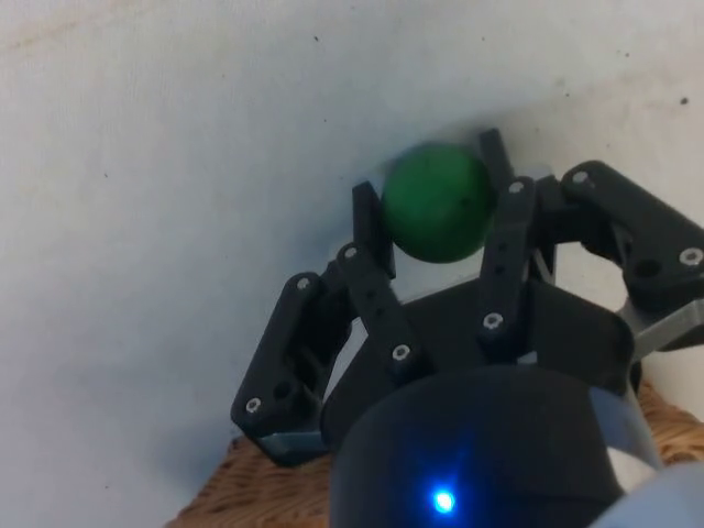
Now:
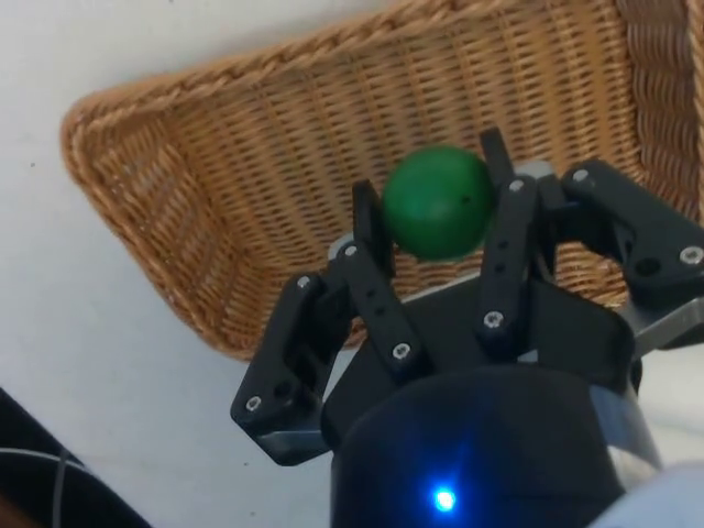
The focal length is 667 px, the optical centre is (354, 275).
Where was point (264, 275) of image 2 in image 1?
out of view
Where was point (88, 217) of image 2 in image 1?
[159, 510]
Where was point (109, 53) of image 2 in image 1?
[182, 422]
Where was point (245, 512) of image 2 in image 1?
out of view
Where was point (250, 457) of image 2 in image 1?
out of view
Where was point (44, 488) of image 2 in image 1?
out of view
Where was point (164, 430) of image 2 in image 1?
out of view
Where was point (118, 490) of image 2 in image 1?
out of view
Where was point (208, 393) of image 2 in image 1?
out of view
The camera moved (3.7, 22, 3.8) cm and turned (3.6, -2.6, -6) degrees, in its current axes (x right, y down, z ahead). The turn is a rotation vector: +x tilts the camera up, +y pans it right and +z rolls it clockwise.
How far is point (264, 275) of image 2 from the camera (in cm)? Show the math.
In image 1: out of view, so can't triangulate
Depth by eye ≈ 43.1 cm
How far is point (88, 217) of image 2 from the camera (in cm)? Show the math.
In image 1: (159, 510)
Lens distortion: small
Without the rotation = (159, 510) rotated by (-3.6, 2.6, 6) degrees = (161, 534)
Disparity in y = 534 − 217 = 317 px
Pixels from centre = 534 − 275 = 259 px
Depth = (focal length × move down − pixels from centre × move ahead) ÷ disparity = (667 × 22 − 259 × 3.8) ÷ 317 = (14674 − 984.2) ÷ 317 = 13689.8 ÷ 317 = 43.2 cm
